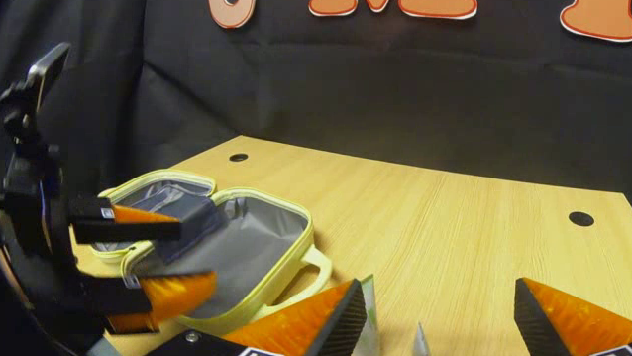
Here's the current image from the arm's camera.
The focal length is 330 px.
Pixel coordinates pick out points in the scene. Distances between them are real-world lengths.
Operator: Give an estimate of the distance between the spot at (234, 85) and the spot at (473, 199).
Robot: approx. 68.1 centimetres
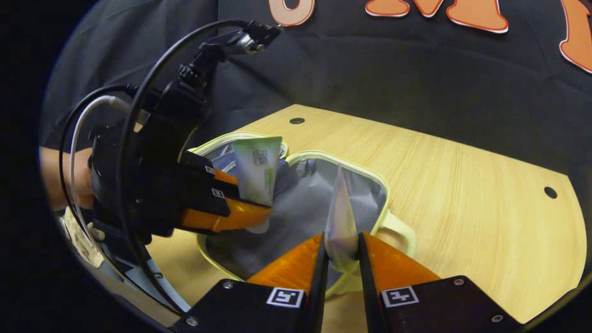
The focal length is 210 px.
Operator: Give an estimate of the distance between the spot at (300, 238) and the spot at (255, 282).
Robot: approx. 19.4 centimetres
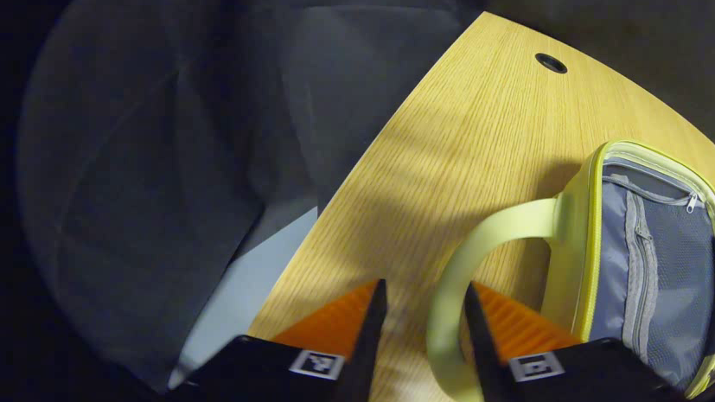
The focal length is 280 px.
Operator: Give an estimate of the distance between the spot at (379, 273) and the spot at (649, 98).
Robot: approx. 53.1 centimetres
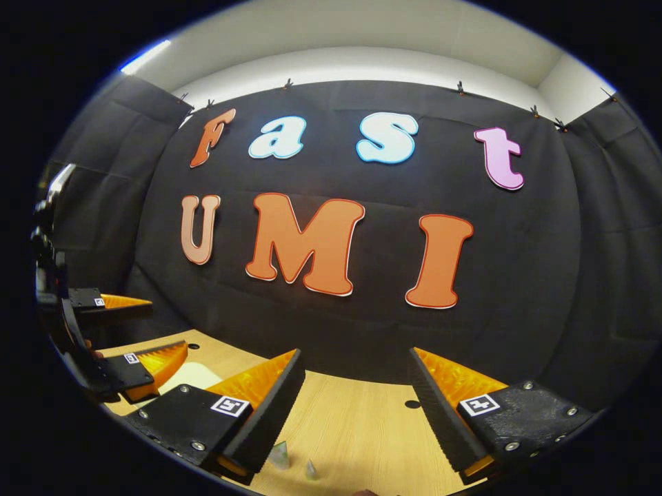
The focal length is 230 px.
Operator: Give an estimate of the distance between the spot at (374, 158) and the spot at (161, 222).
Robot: approx. 92.2 centimetres
